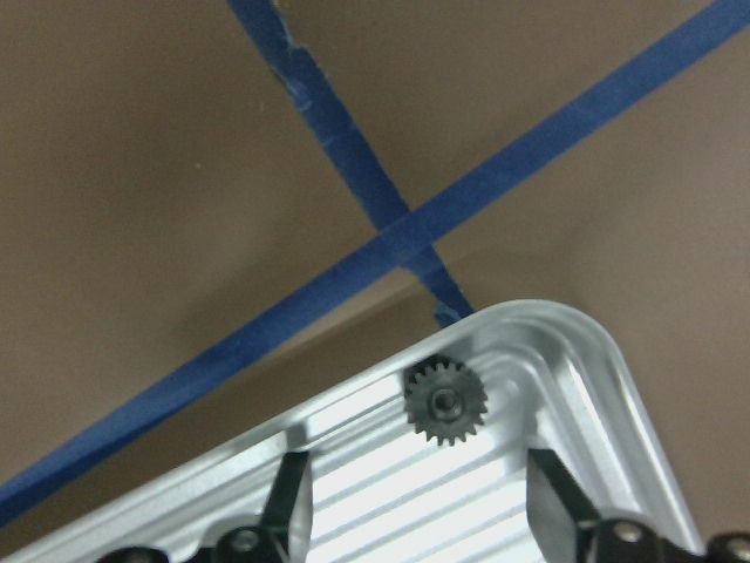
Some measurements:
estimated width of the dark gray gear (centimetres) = 2.0
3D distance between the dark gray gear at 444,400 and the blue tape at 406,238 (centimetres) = 4.3
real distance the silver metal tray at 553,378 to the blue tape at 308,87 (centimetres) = 10.1
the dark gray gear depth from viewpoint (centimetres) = 14.1
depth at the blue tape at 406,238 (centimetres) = 14.2
